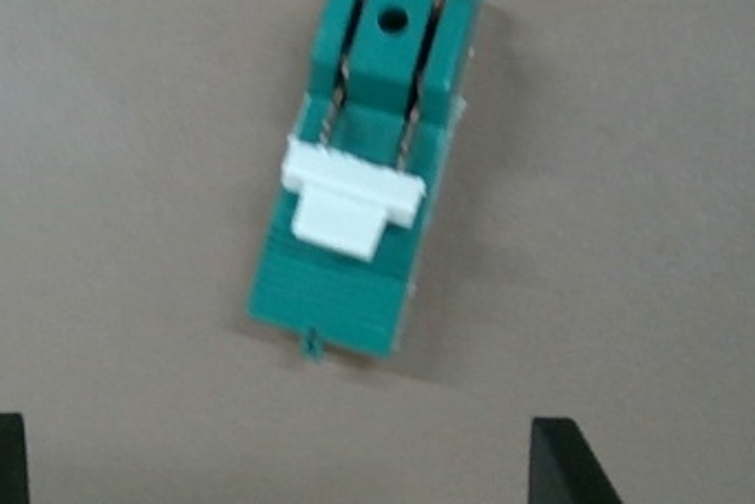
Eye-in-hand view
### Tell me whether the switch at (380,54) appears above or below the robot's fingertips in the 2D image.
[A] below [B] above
[B] above

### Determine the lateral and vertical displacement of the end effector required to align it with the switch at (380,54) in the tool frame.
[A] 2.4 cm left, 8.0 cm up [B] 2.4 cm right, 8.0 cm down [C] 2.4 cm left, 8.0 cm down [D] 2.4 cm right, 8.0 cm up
[D] 2.4 cm right, 8.0 cm up

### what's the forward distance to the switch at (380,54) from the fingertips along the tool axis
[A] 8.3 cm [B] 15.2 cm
[A] 8.3 cm

